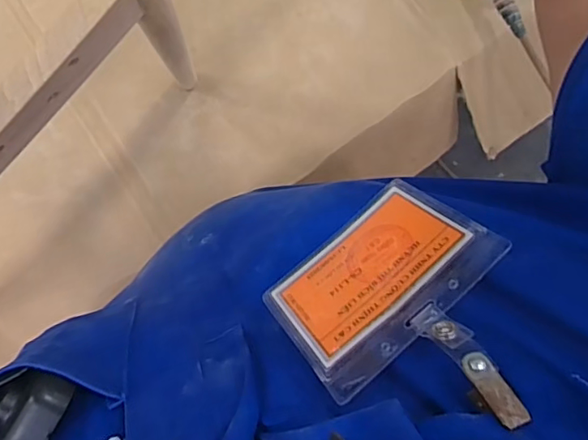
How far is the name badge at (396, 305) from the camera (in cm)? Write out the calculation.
Edge pixels: (264, 296), (529, 421)
Actual size ≈ 13.2 cm
Size in the image = sqrt((529 - 264)^2 + (421 - 296)^2) = 293 px
Focal length ≈ 530 px
Depth = focal length * actual size / size in the image = 530 * 13.2 / 293 = 23.9 cm
